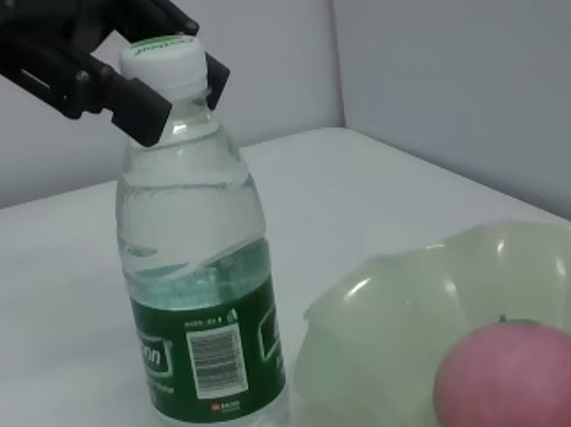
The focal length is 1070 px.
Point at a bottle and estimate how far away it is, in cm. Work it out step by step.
Location: (192, 215)
Edge pixels: (123, 264), (267, 245)
Size in the image = sqrt((267 - 123)^2 + (264 - 245)^2) = 145 px
Real size: about 5.8 cm
Depth = focal length * real size / size in the image = 1070 * 5.8 / 145 = 42.8 cm
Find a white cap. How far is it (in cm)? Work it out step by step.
Location: (167, 64)
Edge pixels: (125, 74), (206, 64)
Size in the image = sqrt((206 - 125)^2 + (74 - 64)^2) = 82 px
Real size: about 3.0 cm
Depth = focal length * real size / size in the image = 1070 * 3.0 / 82 = 39.1 cm
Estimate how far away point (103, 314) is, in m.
0.636
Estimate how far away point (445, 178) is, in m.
0.766
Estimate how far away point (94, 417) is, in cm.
52.7
